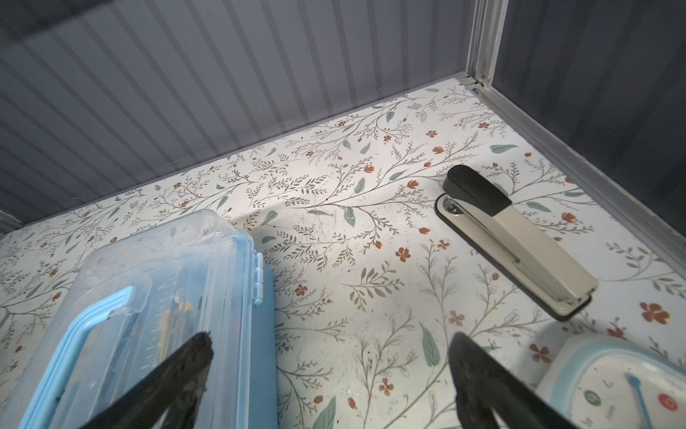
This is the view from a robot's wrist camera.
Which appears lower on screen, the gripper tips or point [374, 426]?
Point [374, 426].
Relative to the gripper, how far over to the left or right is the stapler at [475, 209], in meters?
0.148 m right.
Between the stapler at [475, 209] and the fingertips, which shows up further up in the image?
The stapler at [475, 209].
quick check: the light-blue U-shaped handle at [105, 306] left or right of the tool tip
Left.
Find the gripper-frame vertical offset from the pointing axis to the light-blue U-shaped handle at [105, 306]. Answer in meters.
0.066 m down.
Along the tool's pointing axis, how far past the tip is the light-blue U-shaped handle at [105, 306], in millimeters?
81 mm.
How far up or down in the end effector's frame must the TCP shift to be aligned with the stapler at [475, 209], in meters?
0.021 m down.
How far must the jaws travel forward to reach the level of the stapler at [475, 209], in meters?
0.152 m.
